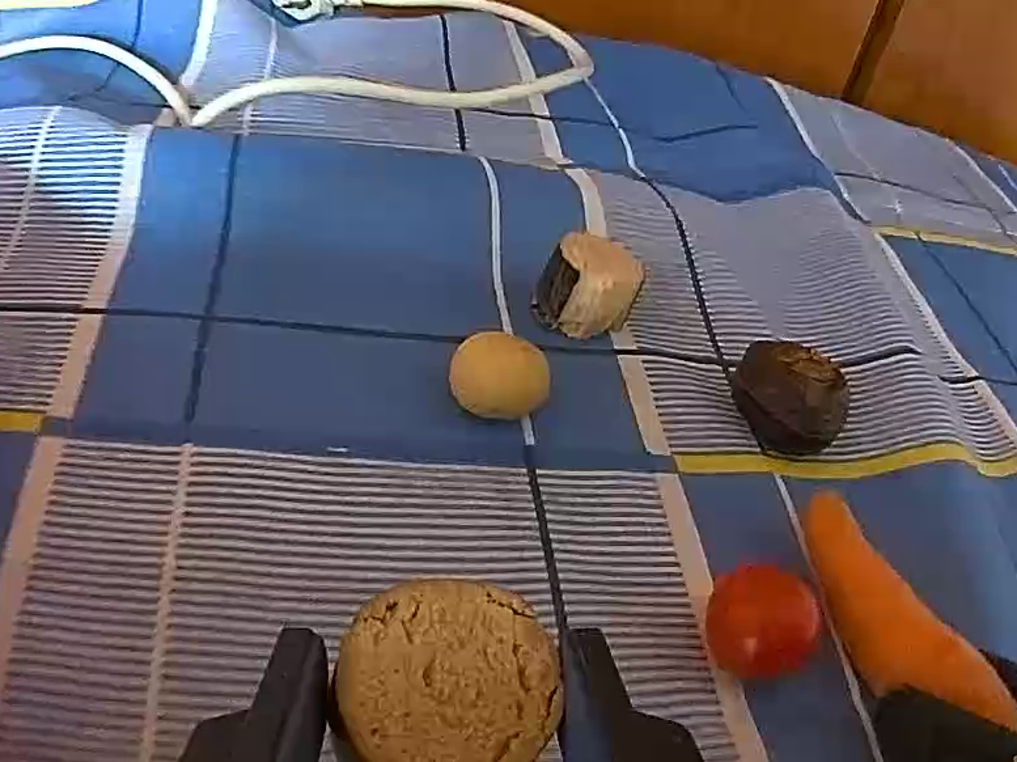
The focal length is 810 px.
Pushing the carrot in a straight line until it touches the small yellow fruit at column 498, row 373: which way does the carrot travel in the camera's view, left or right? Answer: Left.
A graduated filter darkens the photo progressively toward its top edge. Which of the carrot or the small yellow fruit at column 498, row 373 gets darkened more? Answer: The small yellow fruit.
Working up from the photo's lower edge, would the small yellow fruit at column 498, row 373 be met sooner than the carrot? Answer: No.
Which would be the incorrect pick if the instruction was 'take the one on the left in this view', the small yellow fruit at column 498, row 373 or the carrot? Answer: The carrot.
